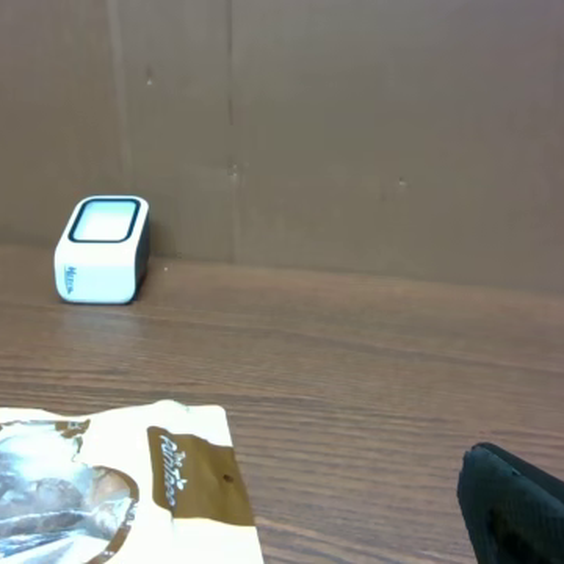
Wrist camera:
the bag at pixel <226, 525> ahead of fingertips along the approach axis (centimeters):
13.5
